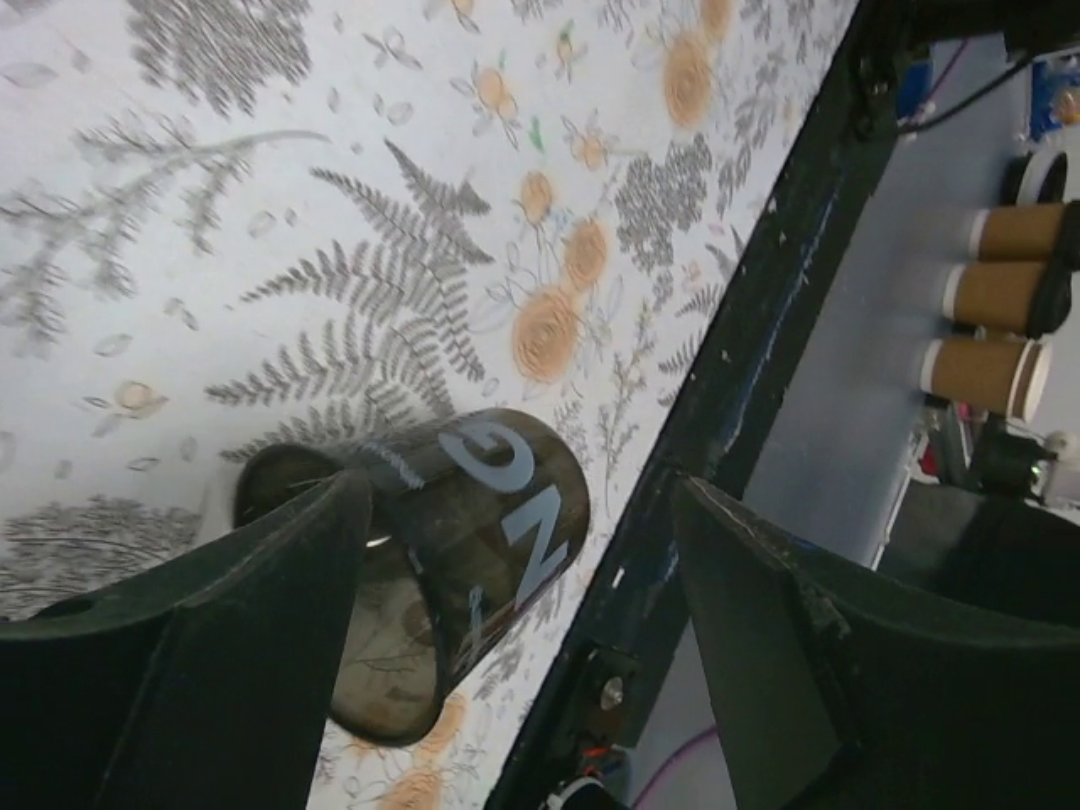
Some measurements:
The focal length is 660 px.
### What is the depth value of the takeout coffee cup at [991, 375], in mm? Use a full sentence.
The takeout coffee cup at [991, 375] appears at a camera distance of 707mm.

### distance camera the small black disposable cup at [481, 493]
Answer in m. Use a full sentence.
The small black disposable cup at [481, 493] sits 0.180m from the camera.

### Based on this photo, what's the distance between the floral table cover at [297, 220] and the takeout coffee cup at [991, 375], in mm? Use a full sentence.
The real-world distance between the floral table cover at [297, 220] and the takeout coffee cup at [991, 375] is approximately 766mm.

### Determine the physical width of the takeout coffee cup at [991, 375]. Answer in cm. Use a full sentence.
The real width of the takeout coffee cup at [991, 375] is roughly 7.4cm.

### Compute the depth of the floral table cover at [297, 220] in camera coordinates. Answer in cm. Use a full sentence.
Seen from the camera, the floral table cover at [297, 220] lies at a depth of 19.7cm.

